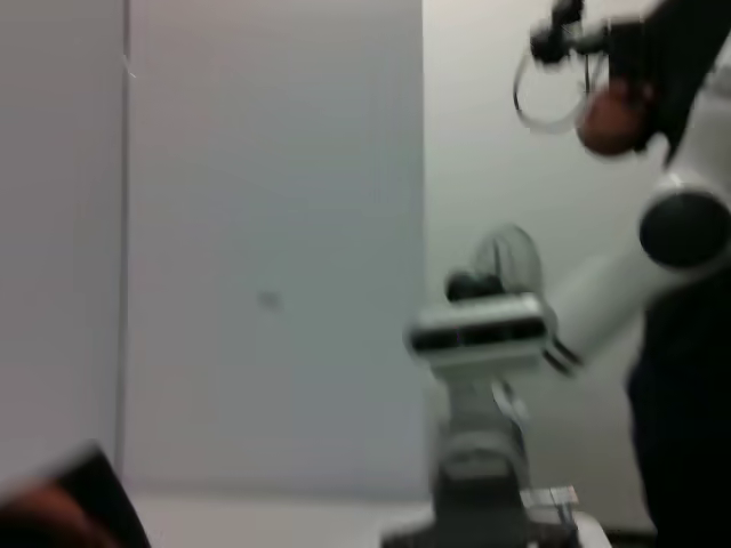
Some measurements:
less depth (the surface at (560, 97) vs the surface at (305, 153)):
surface at (305, 153)
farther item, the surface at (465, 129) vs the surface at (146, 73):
surface at (465, 129)
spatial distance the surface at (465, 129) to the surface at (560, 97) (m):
0.3
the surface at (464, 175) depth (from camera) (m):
2.1
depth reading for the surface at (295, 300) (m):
0.9
